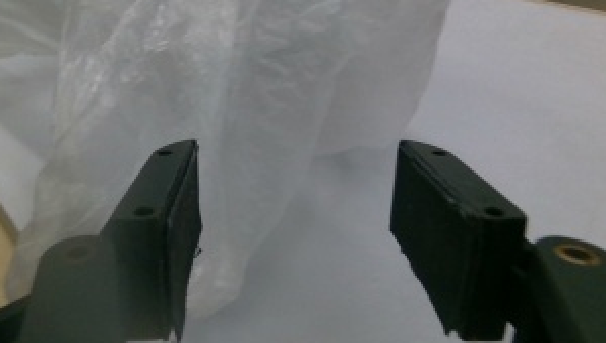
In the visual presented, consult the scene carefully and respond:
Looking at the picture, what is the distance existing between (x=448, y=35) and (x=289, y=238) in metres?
0.285

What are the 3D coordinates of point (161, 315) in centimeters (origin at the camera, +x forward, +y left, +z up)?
(7.5, 2.4, -2.5)

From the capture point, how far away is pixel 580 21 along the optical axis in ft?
1.426

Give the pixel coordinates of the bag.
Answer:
(255, 55)

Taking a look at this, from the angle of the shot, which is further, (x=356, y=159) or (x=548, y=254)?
(x=356, y=159)

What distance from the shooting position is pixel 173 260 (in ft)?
0.247

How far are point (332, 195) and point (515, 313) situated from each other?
17.3 cm

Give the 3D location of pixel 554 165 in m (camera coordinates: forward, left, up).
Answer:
(0.271, -0.145, 0.004)

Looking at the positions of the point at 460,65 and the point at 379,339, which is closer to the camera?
the point at 379,339

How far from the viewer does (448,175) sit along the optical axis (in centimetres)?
8.7

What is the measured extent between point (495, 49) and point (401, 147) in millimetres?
339

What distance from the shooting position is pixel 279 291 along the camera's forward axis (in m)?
0.202

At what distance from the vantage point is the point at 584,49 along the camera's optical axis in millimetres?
387

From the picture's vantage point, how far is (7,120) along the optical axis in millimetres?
314

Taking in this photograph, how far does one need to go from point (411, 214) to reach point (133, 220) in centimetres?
5.7

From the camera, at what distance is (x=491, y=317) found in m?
0.080

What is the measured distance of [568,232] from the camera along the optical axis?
0.758 feet

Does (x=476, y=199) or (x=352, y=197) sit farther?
(x=352, y=197)
